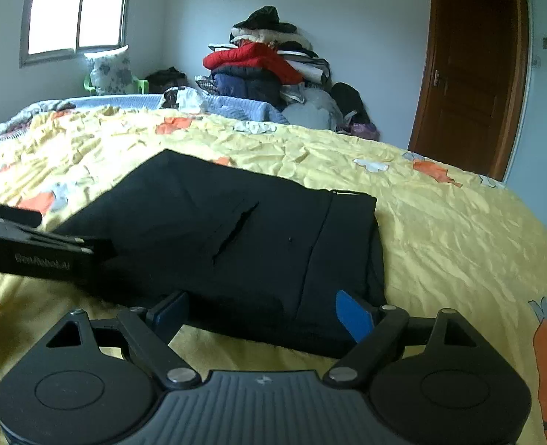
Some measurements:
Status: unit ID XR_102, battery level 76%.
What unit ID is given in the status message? The unit ID given in the status message is XR_102.
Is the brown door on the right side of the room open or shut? The brown door appears to be shut.
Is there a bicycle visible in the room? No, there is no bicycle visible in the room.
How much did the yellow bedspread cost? The cost of the yellow bedspread cannot be determined from the photo.
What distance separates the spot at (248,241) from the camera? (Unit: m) Estimated at 0.194 m.
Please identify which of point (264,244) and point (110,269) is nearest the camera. Point (110,269) is nearer.
